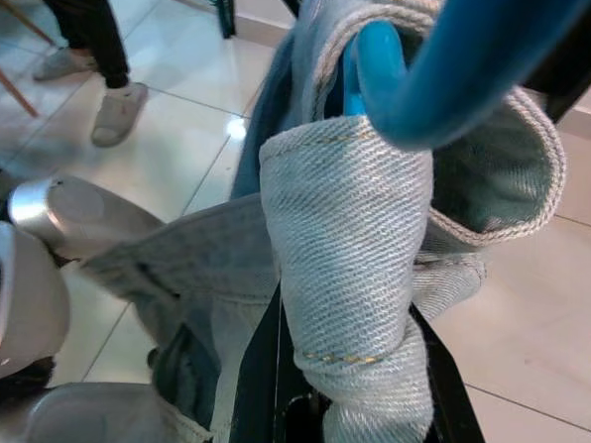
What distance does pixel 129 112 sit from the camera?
1171mm

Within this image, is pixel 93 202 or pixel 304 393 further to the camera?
pixel 93 202

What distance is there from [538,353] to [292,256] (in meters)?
1.021

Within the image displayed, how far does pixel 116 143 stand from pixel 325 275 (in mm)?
1220

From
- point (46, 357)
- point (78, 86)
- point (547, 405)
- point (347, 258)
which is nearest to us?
point (347, 258)

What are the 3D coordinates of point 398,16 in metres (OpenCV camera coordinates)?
(0.018, -0.037, 0.071)

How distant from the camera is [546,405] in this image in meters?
0.839

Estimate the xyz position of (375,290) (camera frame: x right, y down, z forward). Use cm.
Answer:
(1.2, 1.1, 6.1)

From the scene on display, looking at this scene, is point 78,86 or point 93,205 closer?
point 93,205

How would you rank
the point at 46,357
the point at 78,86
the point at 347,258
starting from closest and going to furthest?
1. the point at 347,258
2. the point at 46,357
3. the point at 78,86

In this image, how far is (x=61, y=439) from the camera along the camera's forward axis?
0.304 meters

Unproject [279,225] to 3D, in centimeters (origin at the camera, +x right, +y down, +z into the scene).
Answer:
(-0.3, 0.1, 6.9)

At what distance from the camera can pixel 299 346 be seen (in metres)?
0.064

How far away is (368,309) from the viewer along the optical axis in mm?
60

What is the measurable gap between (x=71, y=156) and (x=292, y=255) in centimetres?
124.1

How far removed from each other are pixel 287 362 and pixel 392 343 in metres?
0.018

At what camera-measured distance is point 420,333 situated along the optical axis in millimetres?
65

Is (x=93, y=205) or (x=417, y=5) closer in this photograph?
(x=417, y=5)

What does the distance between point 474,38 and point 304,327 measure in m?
0.056

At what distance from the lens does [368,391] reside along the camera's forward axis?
0.059 meters

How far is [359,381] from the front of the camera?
59 mm

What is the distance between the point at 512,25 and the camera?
6.7 cm

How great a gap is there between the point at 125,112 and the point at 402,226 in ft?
4.119
